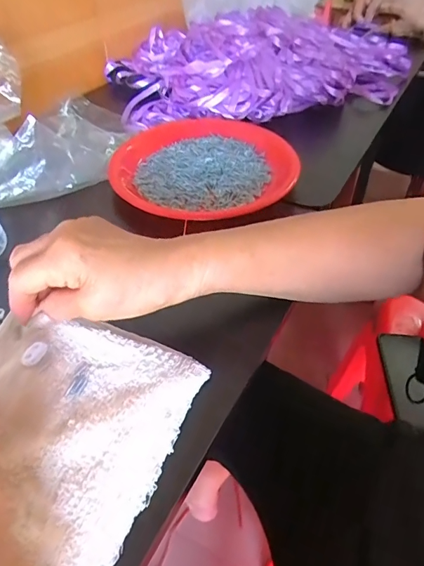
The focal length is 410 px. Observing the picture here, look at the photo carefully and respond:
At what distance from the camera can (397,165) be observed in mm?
1243

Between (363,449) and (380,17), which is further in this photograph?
(380,17)

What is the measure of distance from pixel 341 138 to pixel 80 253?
58.3cm

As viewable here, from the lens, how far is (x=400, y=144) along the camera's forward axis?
1.160 metres

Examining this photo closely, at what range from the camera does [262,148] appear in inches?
22.00

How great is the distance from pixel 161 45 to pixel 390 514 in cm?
81.2

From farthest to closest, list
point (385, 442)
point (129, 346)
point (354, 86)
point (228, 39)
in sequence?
point (354, 86), point (228, 39), point (385, 442), point (129, 346)

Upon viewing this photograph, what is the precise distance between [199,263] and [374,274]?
0.146m

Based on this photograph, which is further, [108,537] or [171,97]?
[171,97]

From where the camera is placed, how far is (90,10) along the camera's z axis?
706 mm

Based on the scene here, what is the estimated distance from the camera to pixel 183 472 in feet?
0.898

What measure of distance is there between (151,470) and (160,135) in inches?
17.30

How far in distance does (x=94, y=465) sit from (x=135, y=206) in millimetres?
284

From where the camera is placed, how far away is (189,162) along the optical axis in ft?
1.709

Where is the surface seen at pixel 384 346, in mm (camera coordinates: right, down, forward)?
(280, 103, 670)

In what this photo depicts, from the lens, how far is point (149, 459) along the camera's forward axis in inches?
10.36

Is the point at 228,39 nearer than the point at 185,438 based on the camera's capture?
No

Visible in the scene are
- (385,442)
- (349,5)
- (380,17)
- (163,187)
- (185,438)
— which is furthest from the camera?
(349,5)

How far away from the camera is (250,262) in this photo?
0.303m

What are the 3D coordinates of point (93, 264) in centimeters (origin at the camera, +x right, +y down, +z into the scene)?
(-7.5, -1.2, 26.3)

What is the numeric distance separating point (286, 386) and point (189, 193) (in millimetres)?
270

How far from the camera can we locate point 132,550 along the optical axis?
0.239 meters

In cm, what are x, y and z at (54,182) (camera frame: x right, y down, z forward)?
(-18.7, -12.0, 49.1)
